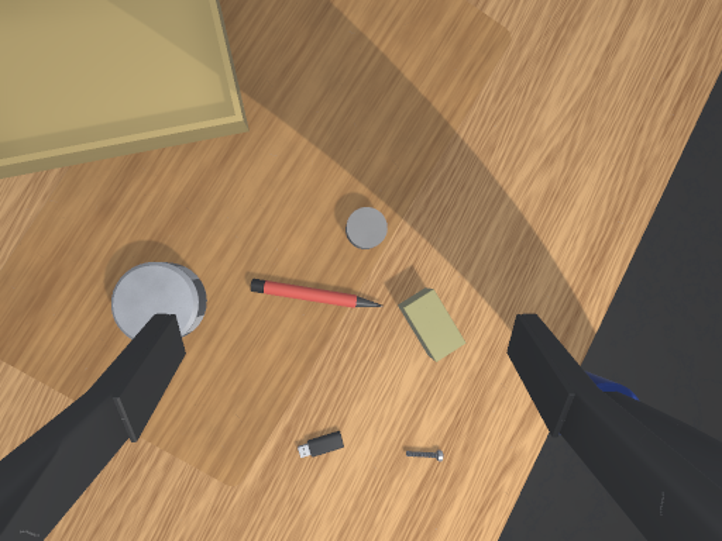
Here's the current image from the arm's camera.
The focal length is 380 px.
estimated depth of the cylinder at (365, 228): 40.9 cm
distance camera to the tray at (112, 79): 40.8 cm
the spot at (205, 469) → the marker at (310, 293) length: 22.6 cm
